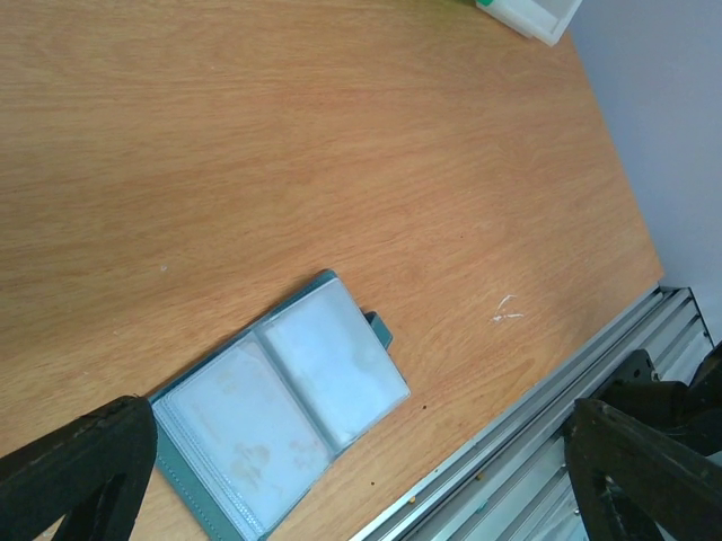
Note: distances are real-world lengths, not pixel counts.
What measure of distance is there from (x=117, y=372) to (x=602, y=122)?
0.68 meters

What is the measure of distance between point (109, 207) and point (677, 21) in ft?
2.32

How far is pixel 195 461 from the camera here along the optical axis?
233mm

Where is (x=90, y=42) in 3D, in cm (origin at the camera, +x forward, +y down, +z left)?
(26.3, -13.5, 16.0)

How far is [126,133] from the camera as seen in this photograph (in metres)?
0.26

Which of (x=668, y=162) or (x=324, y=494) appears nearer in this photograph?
(x=324, y=494)

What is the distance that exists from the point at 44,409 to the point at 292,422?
4.99 inches

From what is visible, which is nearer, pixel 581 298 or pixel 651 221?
pixel 581 298

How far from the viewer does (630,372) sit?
49.9 cm

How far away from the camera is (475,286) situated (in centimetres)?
40.1

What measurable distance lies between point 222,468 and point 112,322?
99 millimetres

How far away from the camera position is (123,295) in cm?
24.1

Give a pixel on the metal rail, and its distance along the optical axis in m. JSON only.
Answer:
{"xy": [542, 428], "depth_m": 0.406}

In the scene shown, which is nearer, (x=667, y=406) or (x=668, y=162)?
(x=667, y=406)

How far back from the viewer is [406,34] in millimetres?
430

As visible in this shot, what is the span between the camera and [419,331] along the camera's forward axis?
352mm

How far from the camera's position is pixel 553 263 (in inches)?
18.87

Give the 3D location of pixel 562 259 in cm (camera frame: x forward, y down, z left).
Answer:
(49.1, -0.8, -22.9)
